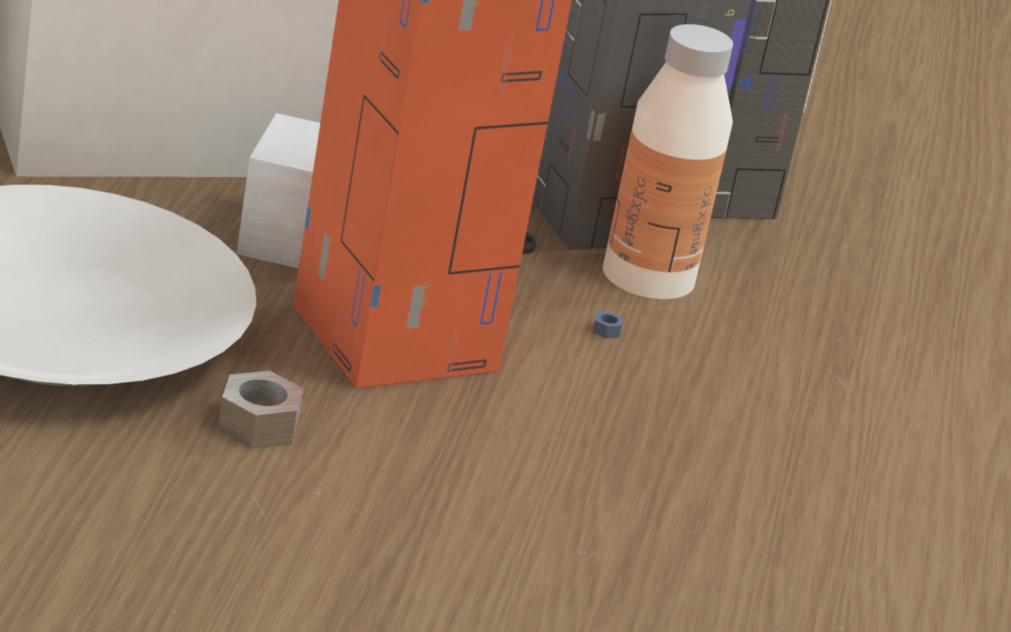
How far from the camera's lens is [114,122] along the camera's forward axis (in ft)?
4.328

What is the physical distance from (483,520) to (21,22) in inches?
14.09

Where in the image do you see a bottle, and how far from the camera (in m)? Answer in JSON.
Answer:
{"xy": [672, 168], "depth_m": 1.285}

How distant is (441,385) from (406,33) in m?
0.175

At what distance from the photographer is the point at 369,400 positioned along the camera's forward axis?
1.196 m

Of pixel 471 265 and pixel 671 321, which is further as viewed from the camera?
pixel 671 321

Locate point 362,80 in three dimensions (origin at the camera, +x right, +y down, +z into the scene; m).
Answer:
(-0.061, -0.101, 1.166)

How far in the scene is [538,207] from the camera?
54.28 inches

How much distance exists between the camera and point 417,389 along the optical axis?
1210 mm

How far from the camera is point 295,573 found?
3.527 feet

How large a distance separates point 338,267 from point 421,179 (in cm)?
7.2

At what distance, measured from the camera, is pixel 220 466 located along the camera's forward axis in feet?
3.712

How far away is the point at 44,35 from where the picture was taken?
4.212 ft

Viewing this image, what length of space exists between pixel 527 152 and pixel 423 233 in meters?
0.057

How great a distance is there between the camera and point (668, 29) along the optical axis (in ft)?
4.269

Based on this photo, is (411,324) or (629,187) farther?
(629,187)

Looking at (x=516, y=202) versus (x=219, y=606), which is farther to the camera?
(x=516, y=202)

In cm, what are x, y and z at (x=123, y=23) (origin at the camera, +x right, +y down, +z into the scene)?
(-18.1, -13.9, 129.3)
